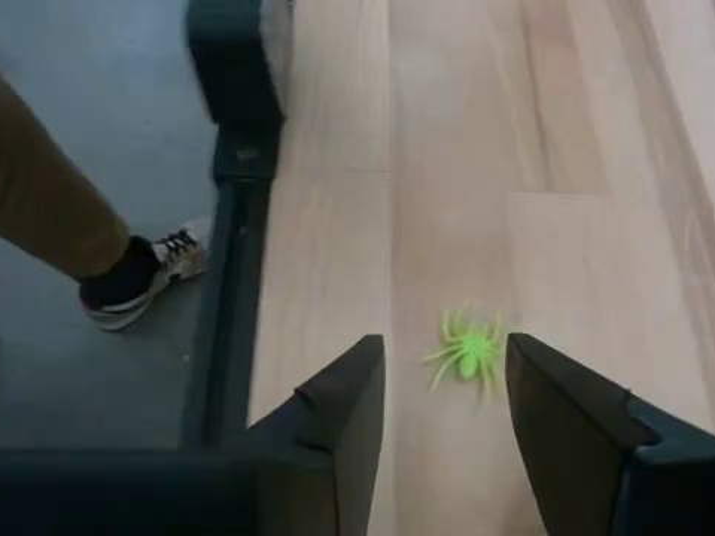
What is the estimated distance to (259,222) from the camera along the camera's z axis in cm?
19.0

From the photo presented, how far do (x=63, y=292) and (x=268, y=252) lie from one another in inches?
38.93

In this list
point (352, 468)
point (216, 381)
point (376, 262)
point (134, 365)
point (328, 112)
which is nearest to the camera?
point (352, 468)

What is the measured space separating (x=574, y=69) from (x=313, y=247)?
0.535 ft

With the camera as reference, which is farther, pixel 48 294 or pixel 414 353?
pixel 48 294

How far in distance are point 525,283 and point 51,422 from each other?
983mm

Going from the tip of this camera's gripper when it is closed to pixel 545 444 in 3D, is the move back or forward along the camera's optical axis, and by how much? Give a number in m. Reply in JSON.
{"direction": "back", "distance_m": 0.028}

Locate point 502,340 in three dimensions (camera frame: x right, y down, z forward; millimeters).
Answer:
(56, 28, 184)

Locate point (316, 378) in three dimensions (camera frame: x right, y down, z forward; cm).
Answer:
(-0.7, 1.9, 8.2)

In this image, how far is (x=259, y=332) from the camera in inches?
7.27

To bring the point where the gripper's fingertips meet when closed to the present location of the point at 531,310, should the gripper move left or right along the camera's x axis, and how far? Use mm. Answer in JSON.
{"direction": "right", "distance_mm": 51}

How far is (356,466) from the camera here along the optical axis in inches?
2.90

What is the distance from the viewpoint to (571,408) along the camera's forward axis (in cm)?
7.0

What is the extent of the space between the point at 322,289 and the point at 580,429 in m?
0.133

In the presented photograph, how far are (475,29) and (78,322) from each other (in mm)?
988

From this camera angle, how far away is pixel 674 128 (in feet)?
0.742

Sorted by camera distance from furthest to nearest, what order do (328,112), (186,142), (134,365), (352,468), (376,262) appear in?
(186,142) → (134,365) → (328,112) → (376,262) → (352,468)

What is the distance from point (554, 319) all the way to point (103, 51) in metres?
1.458

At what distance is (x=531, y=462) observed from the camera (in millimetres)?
88

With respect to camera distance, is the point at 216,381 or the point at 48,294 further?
the point at 48,294

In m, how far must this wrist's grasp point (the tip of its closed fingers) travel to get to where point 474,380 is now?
0.077

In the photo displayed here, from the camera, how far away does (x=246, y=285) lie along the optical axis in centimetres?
18.1

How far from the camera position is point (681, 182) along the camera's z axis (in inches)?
8.45

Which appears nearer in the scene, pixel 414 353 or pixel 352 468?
pixel 352 468

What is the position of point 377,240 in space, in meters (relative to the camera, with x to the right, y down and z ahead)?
(0.009, -0.011, 0.201)

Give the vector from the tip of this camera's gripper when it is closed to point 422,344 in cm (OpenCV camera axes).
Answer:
(0.6, 1.0, 7.5)

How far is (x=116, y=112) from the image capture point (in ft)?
4.015
